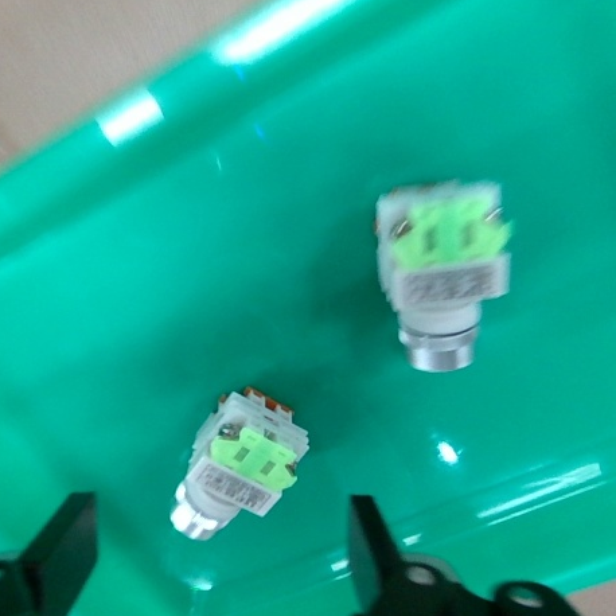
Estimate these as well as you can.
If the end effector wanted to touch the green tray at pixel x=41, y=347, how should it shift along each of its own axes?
Left 3.2 inches, then up 1.7 inches, then forward 2.3 inches.

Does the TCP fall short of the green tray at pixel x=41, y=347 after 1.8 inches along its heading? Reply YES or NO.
YES.

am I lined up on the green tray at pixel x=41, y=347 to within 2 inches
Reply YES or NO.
NO.

